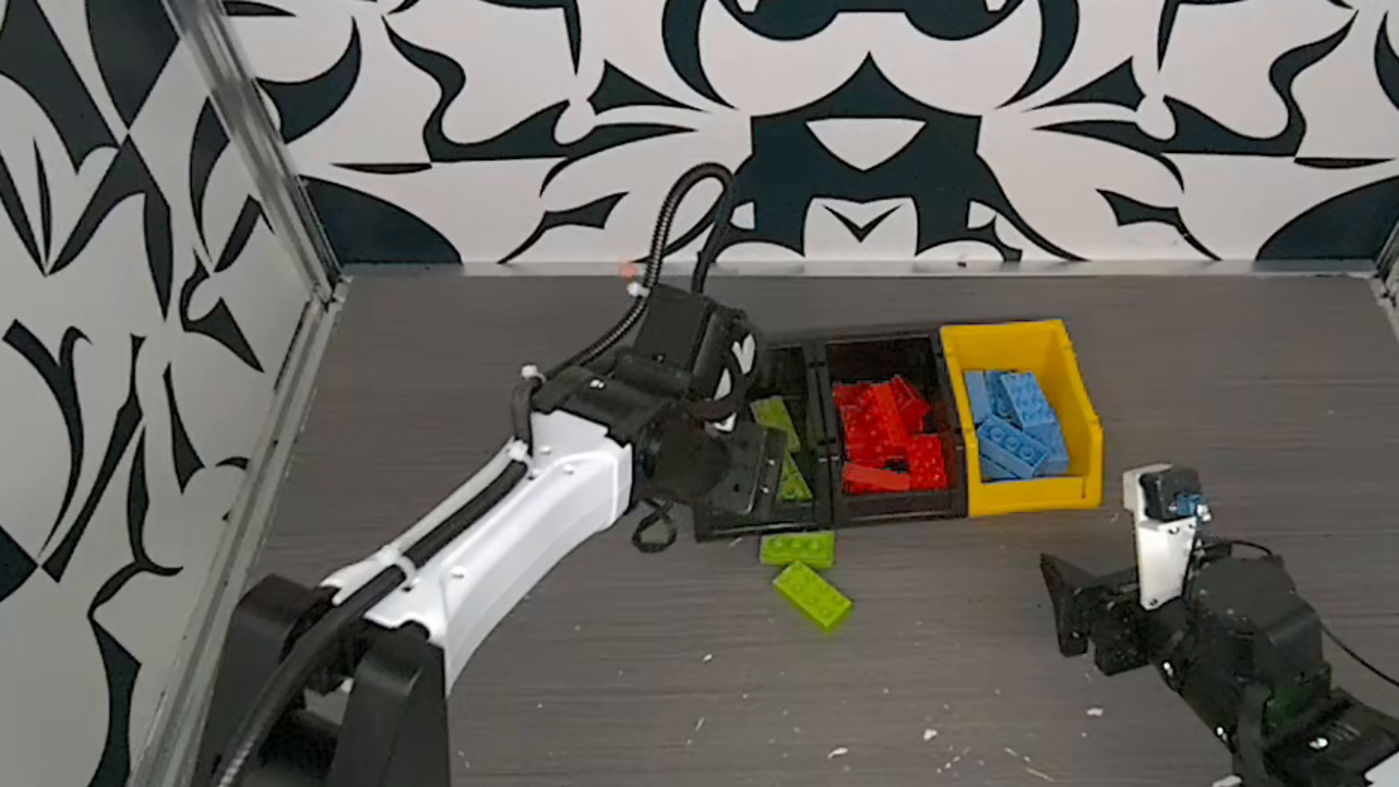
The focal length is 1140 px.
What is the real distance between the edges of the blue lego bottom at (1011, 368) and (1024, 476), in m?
0.115
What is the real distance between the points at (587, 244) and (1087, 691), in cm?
70.4
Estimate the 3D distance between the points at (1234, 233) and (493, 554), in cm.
99.4
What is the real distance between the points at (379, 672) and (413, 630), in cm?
2.9
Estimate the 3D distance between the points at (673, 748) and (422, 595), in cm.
45.1
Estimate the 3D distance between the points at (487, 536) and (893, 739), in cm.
47.9
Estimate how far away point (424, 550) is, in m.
0.520
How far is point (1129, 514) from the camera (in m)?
0.767
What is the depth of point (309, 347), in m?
1.237
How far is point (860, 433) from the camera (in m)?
1.068
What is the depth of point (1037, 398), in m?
1.076
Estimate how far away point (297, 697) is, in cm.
52.5
